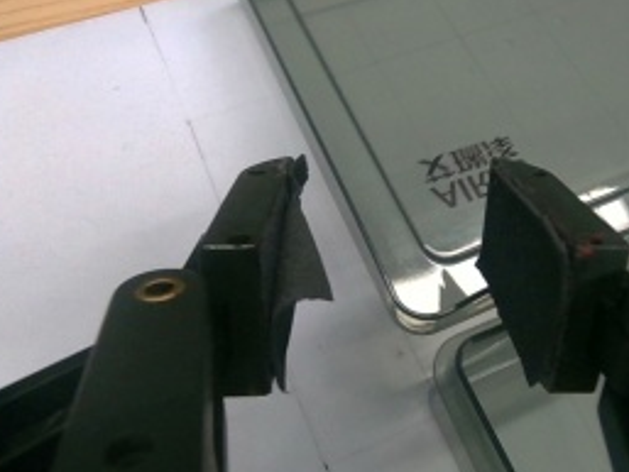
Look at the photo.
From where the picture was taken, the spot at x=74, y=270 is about 14.3 cm away.
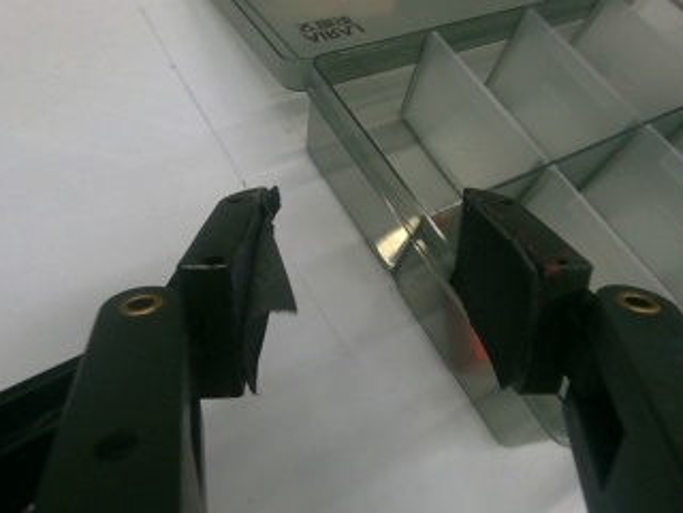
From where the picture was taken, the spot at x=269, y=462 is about 12.8 cm away.
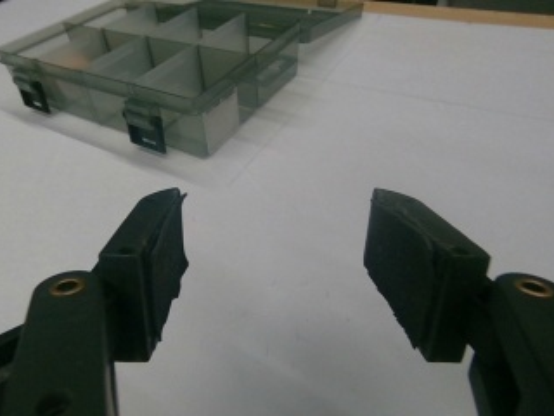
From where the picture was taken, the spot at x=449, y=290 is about 7.6 cm away.
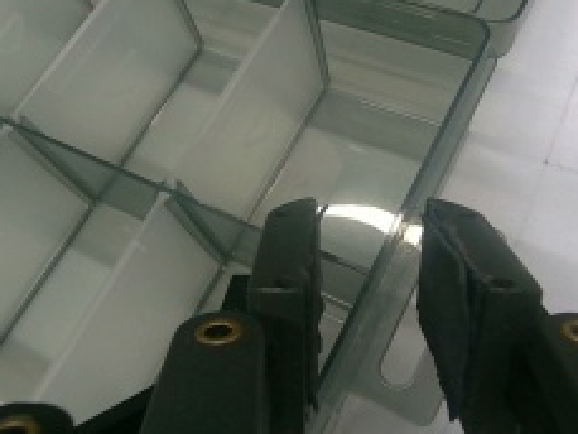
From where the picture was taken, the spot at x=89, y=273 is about 16.3 cm away.
